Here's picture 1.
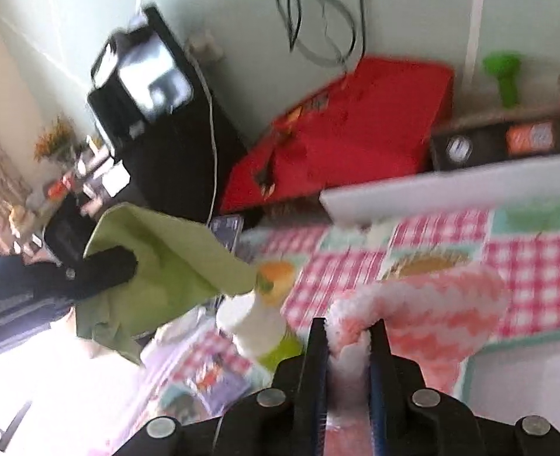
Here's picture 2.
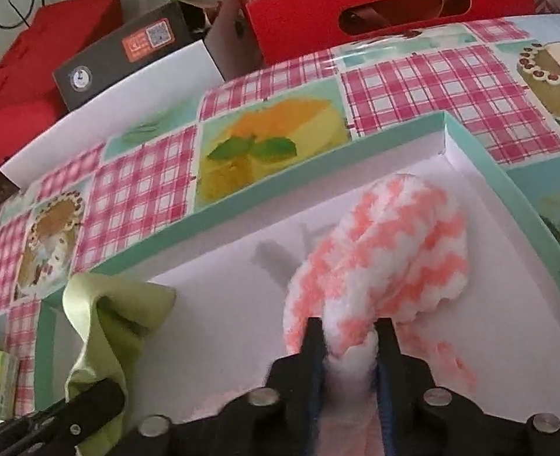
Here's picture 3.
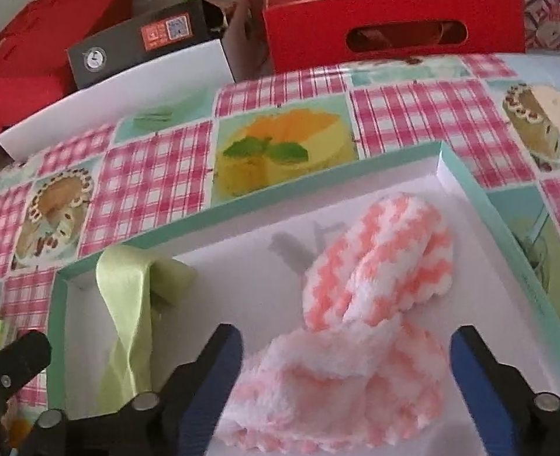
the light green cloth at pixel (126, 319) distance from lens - 18.0 cm.
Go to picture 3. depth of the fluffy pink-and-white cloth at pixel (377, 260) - 15.0 cm.
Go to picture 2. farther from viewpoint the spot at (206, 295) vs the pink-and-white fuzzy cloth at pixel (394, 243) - The spot at (206, 295).
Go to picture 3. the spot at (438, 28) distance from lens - 35.2 cm.
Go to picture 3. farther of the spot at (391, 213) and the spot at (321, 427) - The spot at (391, 213).
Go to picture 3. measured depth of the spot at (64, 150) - 36.5 cm.
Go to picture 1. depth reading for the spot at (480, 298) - 12.8 cm.
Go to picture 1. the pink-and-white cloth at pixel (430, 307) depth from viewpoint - 12.1 cm.
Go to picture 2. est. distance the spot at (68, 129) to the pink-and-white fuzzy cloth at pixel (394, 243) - 43.4 cm.
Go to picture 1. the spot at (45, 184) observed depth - 177.1 cm.
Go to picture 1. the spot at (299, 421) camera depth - 7.3 cm.
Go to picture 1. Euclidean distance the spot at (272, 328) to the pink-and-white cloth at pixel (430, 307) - 23.4 cm.
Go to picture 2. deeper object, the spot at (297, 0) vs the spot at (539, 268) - The spot at (297, 0).
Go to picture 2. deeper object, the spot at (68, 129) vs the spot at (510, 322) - The spot at (68, 129).
